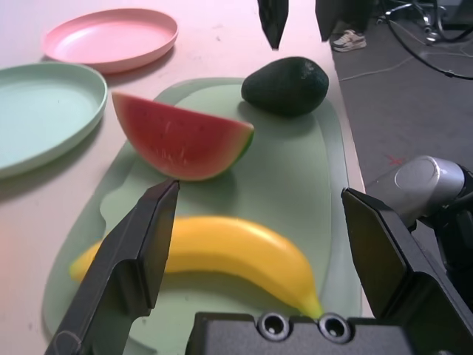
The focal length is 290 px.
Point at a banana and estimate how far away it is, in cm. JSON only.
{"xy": [237, 247], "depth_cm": 18.3}
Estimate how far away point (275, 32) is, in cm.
25.3
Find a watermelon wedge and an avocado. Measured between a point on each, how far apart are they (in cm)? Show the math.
Watermelon wedge: at (191, 146), depth ≈ 22.1 cm
Avocado: at (290, 86), depth ≈ 29.7 cm
Difference across the image ≈ 11.2 cm
Depth difference = 29.7 - 22.1 = 7.6 cm
Total distance = sqrt(difference across the image^2 + depth difference^2) = sqrt(11.2^2 + 7.6^2) = 13.5 cm
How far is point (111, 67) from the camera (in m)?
0.38
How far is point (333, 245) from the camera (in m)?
0.22
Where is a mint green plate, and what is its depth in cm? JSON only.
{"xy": [52, 101], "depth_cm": 34.3}
